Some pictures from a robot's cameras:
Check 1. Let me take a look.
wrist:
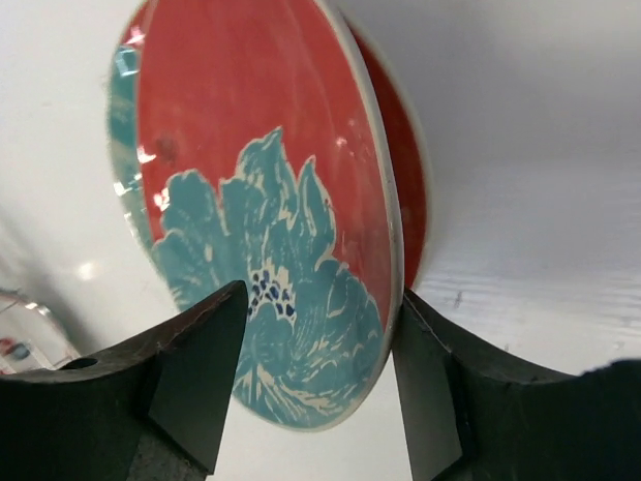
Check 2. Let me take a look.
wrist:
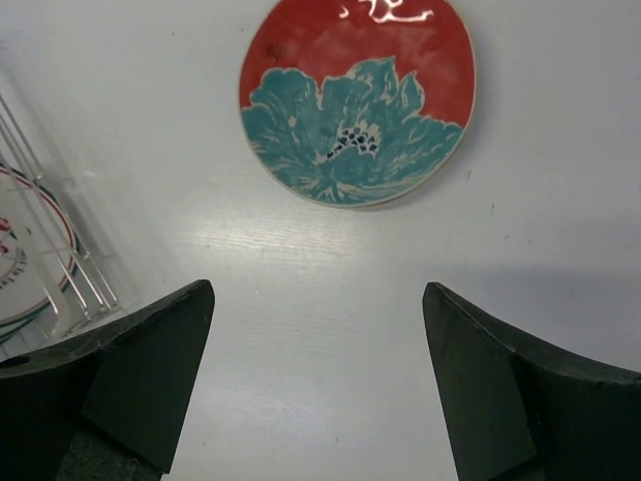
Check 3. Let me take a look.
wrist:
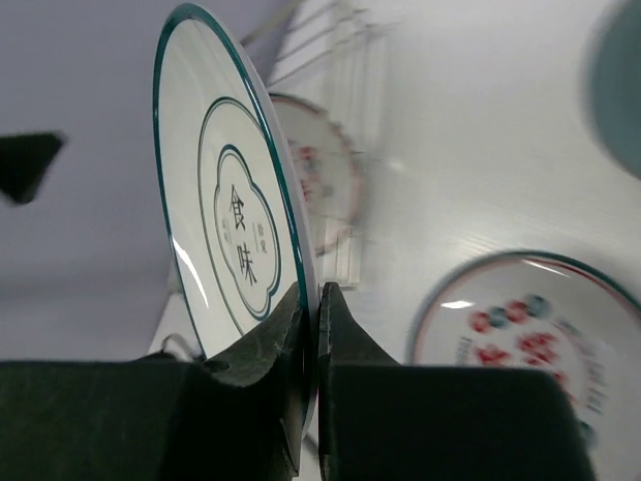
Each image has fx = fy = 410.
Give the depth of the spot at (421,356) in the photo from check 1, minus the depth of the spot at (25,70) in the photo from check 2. -15.8 in
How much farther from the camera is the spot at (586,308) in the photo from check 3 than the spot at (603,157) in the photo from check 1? 6.0 in
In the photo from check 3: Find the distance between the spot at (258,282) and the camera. 7.8 in
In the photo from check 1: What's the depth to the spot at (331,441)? 12.1 in
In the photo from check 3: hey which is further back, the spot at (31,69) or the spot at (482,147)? The spot at (31,69)
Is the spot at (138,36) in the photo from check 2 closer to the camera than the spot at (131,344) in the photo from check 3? Yes
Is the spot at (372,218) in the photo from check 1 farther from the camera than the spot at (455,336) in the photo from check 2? Yes
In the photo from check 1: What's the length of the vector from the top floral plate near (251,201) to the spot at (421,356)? 5.1 in
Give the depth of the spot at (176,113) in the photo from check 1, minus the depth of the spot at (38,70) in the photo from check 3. -15.2 in
